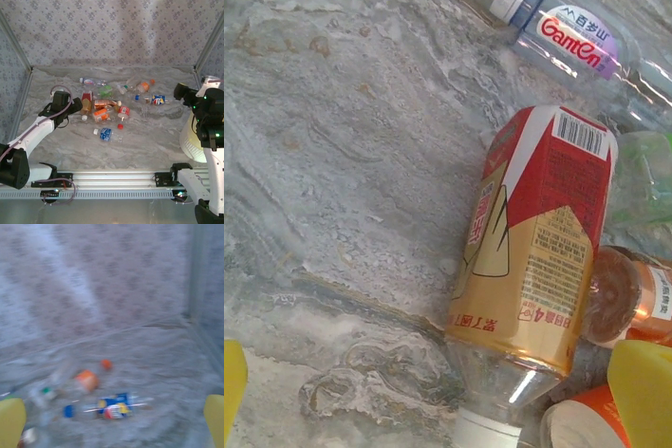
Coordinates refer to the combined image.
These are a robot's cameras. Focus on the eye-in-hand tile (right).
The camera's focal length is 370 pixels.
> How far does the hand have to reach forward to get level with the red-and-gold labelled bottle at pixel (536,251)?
8.5 centimetres
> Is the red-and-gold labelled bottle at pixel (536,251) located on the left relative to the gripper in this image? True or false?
False
